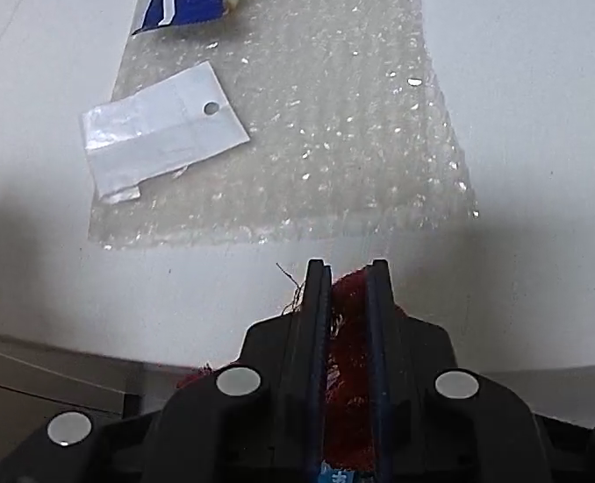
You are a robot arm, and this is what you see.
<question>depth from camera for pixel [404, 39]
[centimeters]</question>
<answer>27.3 cm</answer>
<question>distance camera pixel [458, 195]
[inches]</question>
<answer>9.3 in</answer>
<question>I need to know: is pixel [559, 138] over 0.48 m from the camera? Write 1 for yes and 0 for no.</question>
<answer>0</answer>
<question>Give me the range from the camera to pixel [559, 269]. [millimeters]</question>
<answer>216 mm</answer>
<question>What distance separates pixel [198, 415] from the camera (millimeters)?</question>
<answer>73 mm</answer>
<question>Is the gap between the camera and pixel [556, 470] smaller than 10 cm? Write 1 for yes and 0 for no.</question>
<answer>1</answer>
